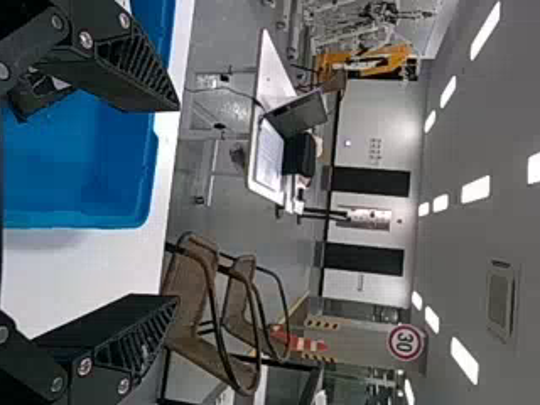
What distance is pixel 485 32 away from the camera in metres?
5.00

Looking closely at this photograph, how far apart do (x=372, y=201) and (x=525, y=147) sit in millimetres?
4891

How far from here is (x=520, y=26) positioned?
3.87 metres

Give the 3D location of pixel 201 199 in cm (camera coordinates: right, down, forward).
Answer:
(-44.9, -1.7, 252.3)

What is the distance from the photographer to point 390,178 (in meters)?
8.22

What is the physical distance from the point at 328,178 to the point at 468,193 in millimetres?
3570

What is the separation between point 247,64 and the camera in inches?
128.04

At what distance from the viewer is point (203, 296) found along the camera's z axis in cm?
170.9

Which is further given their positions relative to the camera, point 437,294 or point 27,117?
point 437,294

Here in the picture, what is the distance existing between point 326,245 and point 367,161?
2211 millimetres

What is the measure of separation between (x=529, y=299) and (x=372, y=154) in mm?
5404

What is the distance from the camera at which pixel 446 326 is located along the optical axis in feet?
19.40

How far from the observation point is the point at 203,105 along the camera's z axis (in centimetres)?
253.7

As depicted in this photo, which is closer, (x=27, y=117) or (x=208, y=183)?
(x=27, y=117)

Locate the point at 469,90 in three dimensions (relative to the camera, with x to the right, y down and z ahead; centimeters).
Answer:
(325.0, -182.9, 561.2)

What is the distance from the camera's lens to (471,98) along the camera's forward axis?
17.891ft

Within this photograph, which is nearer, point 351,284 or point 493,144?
point 493,144
